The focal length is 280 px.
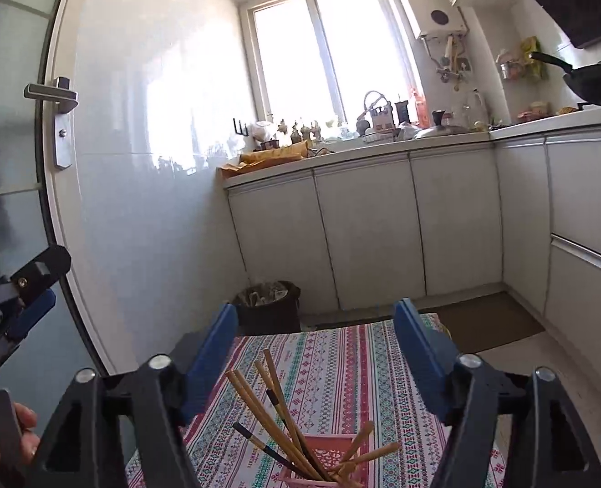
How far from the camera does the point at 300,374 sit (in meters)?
0.558

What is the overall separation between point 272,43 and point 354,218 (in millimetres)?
1513

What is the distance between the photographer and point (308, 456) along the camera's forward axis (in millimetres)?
272

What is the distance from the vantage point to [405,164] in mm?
1067

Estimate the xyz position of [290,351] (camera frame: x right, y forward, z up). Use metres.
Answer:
(-0.027, 0.651, -0.261)

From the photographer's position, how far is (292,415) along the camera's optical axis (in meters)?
0.447

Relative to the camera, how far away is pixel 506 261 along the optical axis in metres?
1.044

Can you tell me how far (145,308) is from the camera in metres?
0.663

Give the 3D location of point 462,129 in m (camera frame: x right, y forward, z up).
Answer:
(0.757, 1.079, 0.537)

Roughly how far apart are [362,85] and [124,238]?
167.7 cm

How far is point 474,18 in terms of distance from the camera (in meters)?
0.979

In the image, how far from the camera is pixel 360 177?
1.116 metres

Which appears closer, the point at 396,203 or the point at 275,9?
the point at 396,203

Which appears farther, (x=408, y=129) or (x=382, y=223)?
(x=408, y=129)

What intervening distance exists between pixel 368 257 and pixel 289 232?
14.22 inches

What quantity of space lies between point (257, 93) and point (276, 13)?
2.320 ft

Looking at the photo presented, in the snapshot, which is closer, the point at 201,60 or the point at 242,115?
the point at 201,60

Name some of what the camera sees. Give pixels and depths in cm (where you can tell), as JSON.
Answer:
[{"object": "patterned tablecloth", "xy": [358, 370], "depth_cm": 53.3}, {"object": "small pink slotted basket", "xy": [321, 486]}, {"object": "cluttered countertop", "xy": [367, 151], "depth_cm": 107.8}, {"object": "dark trash bin", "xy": [267, 302]}, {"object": "handle", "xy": [53, 97]}]
